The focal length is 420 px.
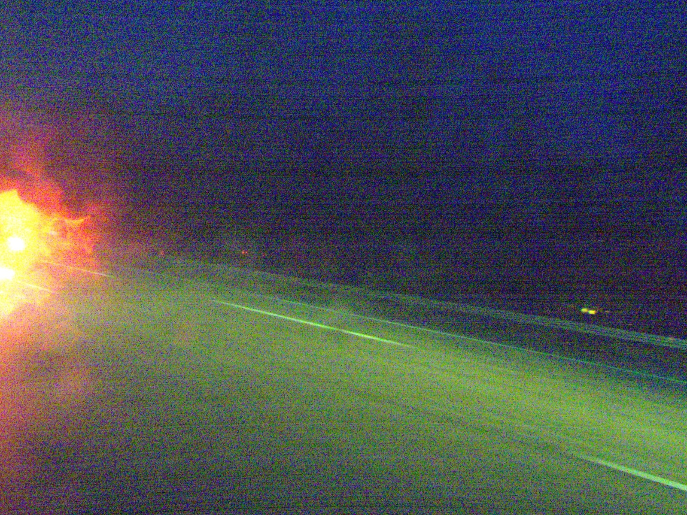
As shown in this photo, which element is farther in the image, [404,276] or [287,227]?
[287,227]

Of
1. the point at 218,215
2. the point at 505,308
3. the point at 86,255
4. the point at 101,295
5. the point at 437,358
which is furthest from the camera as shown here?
the point at 218,215

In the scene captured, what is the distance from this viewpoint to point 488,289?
33701 millimetres

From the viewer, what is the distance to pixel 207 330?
27.3ft

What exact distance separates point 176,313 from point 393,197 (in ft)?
67.6

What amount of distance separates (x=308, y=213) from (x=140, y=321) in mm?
39556

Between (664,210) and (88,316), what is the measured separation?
47033 mm

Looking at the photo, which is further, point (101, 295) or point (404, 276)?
point (404, 276)

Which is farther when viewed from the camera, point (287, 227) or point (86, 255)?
point (287, 227)

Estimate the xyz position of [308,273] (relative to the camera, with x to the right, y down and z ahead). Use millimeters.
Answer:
(-2591, 1183, 32487)

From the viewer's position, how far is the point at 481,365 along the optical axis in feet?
26.9

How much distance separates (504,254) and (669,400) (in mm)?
26278

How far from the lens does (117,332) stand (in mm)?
7247

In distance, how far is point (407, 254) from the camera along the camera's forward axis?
29886 mm

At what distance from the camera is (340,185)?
38786 mm

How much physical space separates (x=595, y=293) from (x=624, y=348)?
56.2 feet

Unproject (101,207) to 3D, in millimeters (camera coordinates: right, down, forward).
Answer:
(-27149, -5462, 49579)

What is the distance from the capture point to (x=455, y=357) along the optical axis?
8.74m

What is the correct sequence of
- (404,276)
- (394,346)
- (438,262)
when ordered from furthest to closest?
(438,262) → (404,276) → (394,346)

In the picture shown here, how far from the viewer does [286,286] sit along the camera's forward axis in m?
21.6

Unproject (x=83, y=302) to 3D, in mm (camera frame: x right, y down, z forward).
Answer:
(-5588, 951, 9463)

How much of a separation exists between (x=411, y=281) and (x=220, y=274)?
13295 millimetres

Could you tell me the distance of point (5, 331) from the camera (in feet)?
20.8
